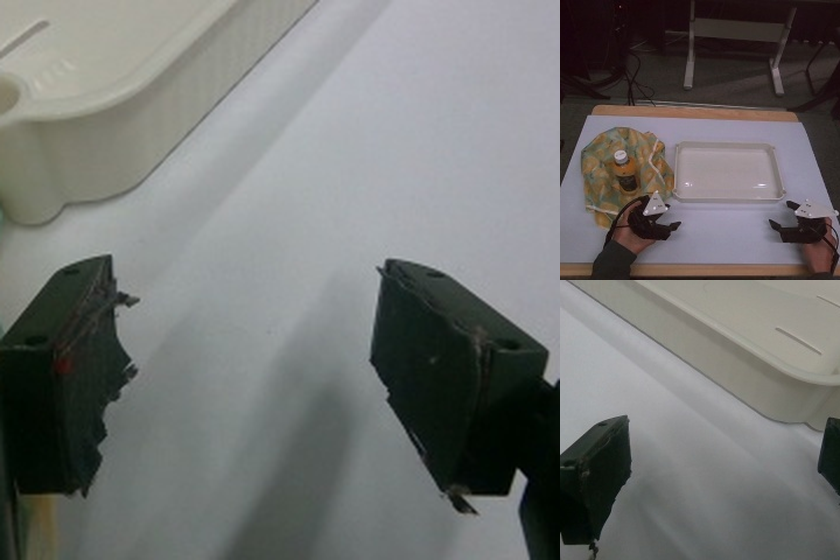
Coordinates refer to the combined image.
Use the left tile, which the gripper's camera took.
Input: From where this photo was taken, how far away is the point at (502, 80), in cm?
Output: Its depth is about 17.9 cm.
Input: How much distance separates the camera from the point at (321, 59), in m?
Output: Its depth is about 0.173 m.
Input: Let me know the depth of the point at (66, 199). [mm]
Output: Maybe 127 mm.
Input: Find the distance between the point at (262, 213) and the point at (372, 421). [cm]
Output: Best guess: 6.0 cm.
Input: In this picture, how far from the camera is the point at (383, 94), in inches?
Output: The camera is 6.6 in from the point at (383, 94).
